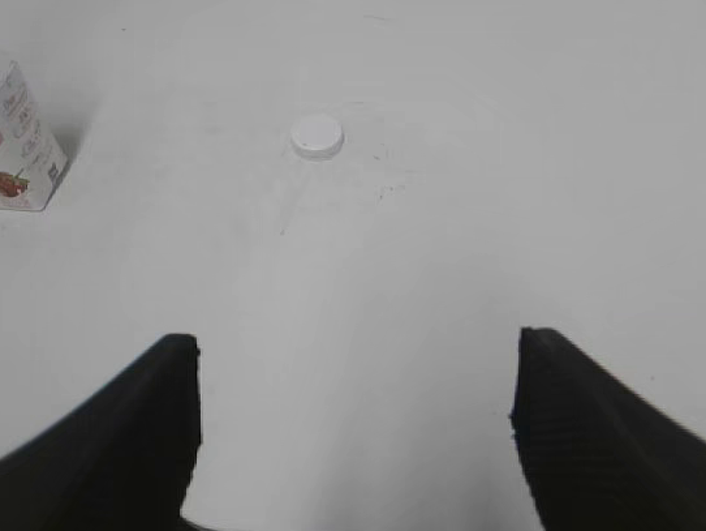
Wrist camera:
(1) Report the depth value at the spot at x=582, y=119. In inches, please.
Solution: 19.5 inches
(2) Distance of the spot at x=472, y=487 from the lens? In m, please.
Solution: 0.338 metres
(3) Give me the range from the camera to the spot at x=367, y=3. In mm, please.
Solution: 589 millimetres
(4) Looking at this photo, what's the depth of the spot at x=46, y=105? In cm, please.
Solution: 51.4 centimetres
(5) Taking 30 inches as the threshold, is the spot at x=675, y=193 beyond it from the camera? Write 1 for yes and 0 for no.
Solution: 0
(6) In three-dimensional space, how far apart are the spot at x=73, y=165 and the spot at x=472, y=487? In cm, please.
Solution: 35.6 centimetres
